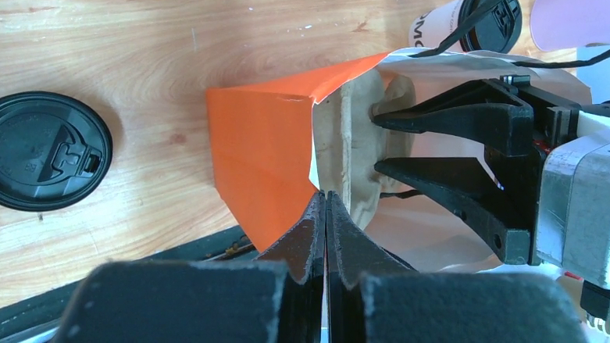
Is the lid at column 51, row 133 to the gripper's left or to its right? Left
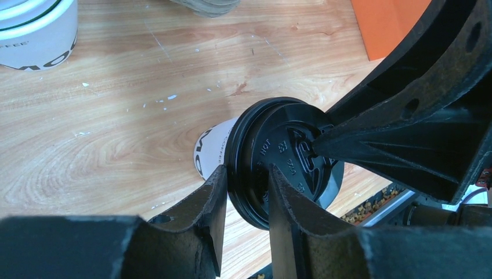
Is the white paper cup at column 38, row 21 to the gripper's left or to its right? Left
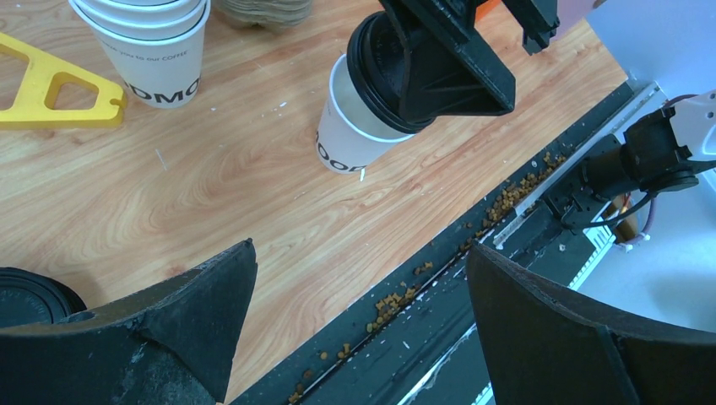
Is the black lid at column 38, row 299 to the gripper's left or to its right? Left
